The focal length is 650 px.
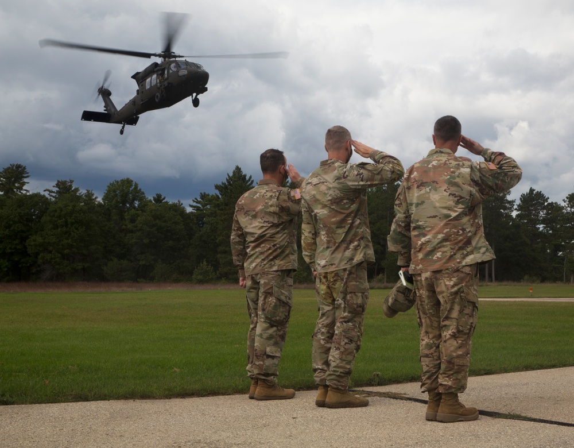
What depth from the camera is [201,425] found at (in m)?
4.78

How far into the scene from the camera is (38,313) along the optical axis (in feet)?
71.6

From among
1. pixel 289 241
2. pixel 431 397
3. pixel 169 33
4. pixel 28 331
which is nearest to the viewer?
pixel 431 397

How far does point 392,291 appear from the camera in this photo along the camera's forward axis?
576 centimetres

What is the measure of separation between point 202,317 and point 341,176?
1465 cm

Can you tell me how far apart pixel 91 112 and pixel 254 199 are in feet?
87.9

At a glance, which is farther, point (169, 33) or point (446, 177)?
point (169, 33)

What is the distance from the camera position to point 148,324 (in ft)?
56.9

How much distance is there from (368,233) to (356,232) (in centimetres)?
13

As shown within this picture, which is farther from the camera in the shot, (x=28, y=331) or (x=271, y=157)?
(x=28, y=331)

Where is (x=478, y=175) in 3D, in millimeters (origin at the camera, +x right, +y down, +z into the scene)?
(1506, -382, 5102)

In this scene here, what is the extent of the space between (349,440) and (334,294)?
1.48 metres

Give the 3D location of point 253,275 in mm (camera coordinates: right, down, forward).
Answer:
(-322, 498, 6223)

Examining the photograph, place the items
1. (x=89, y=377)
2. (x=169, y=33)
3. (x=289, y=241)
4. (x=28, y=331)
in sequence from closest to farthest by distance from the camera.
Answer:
1. (x=289, y=241)
2. (x=89, y=377)
3. (x=28, y=331)
4. (x=169, y=33)

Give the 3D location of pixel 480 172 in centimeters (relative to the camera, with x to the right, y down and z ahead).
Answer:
(153, -41, 512)

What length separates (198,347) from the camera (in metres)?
11.4

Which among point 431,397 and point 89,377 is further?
point 89,377

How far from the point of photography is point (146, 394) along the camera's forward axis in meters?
6.30

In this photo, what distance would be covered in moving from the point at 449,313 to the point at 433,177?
1077 mm

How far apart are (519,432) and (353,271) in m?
1.79

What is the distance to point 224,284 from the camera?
234 feet

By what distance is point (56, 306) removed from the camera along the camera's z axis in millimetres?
26031

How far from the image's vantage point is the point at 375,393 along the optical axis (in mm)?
6246
